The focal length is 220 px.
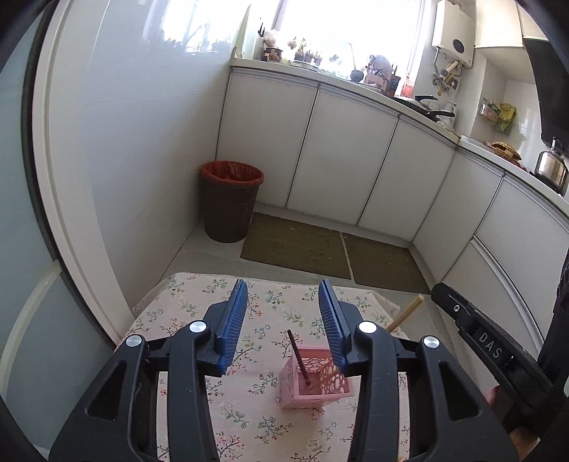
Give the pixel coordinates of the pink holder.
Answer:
(315,382)

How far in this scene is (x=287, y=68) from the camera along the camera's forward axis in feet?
2.423

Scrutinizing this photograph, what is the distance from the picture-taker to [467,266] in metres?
0.711

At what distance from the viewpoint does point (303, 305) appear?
42.5cm

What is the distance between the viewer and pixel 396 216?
1120mm

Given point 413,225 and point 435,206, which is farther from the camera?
point 413,225

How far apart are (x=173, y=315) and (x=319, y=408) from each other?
0.301m

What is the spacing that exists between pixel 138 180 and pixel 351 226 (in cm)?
105.3

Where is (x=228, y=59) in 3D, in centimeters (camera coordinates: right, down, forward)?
(-23.9, -73.0, 68.6)

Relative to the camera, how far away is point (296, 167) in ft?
3.324

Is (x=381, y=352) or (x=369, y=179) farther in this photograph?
(x=369, y=179)

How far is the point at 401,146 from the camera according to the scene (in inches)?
35.38

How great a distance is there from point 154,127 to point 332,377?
0.644 meters

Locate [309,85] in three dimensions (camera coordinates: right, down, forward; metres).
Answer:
(0.104, -0.634, 0.788)

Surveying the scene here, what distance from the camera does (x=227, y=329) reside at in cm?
7.9

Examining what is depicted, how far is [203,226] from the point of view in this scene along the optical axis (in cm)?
99.3

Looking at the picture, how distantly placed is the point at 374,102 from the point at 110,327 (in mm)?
1152

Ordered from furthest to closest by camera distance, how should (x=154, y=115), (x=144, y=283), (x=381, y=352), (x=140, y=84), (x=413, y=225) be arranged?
(x=413, y=225)
(x=144, y=283)
(x=154, y=115)
(x=140, y=84)
(x=381, y=352)
